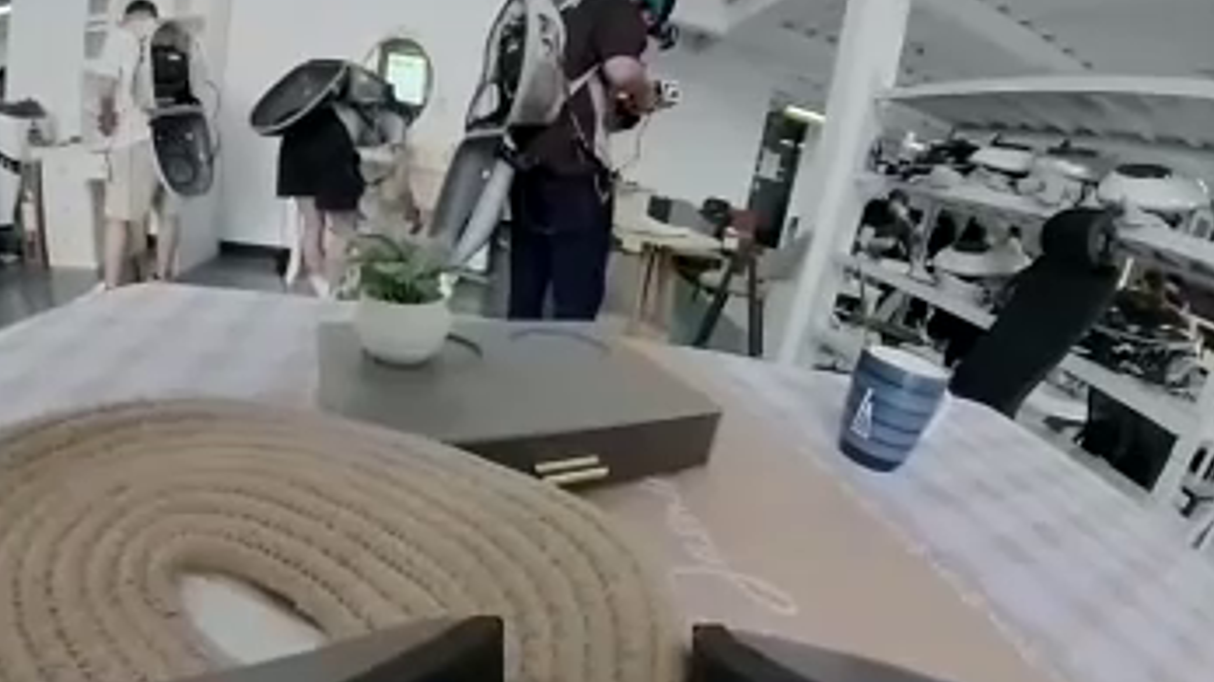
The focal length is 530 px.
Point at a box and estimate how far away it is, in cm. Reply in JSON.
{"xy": [523, 403], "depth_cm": 30.4}
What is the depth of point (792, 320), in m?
2.796
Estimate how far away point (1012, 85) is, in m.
1.483
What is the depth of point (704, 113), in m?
5.508
